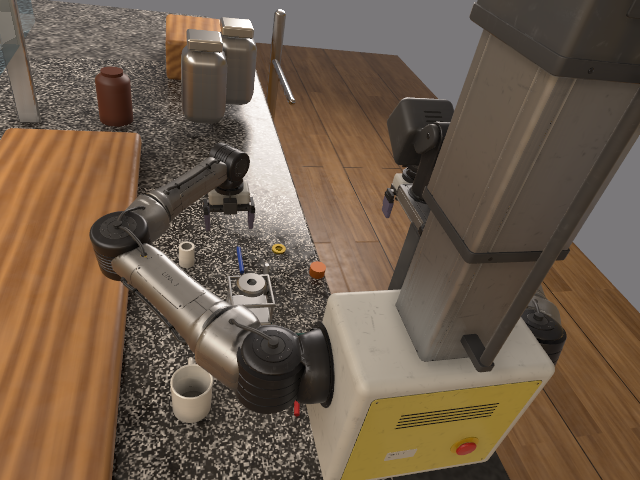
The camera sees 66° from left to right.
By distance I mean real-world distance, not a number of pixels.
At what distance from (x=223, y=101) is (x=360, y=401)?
1448 mm

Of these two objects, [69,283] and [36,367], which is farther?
[69,283]

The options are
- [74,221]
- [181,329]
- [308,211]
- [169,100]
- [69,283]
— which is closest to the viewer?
[181,329]

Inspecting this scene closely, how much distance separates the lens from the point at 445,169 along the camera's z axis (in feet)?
1.87

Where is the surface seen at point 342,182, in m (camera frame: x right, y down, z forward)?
(0.165, -0.421, 3.591)

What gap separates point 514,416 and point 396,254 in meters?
2.30

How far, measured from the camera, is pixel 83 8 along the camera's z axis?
2797mm

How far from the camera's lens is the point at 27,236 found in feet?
4.03

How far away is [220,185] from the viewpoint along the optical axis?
1.13m

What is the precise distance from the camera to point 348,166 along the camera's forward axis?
3788mm

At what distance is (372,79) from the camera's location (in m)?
5.35

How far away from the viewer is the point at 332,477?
0.75 metres

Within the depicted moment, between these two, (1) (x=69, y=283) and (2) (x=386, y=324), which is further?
(1) (x=69, y=283)

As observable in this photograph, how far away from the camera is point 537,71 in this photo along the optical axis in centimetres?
42.1

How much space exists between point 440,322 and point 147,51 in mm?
2350

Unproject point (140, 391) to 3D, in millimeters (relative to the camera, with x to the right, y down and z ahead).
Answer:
(-373, 314, 1017)

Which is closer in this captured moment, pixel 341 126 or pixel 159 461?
pixel 159 461

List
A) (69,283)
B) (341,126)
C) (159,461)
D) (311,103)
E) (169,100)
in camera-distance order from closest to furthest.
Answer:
(159,461) → (69,283) → (169,100) → (341,126) → (311,103)

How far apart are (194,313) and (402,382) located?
0.34 meters

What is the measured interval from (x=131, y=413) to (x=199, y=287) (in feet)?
1.18

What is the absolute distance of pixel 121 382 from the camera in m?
1.03

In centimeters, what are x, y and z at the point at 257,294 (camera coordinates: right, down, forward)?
(-14.1, 12.3, 110.9)

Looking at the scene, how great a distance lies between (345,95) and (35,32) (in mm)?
3000
